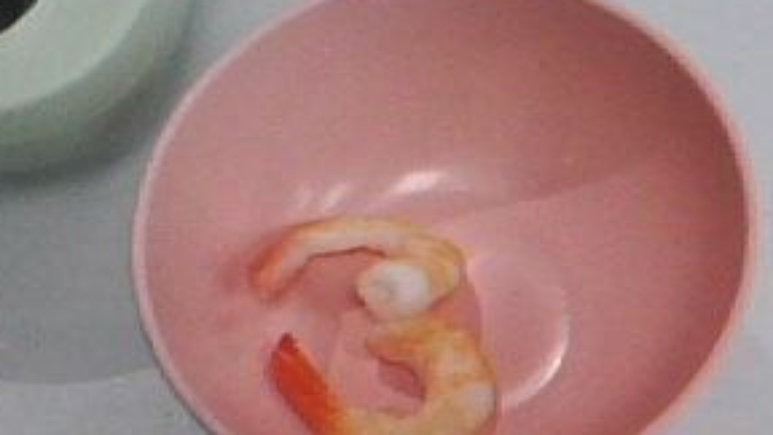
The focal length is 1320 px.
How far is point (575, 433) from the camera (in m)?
0.309
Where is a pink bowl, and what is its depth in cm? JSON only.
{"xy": [500, 108], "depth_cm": 33.6}
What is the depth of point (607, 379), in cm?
31.6
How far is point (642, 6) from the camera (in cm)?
38.2
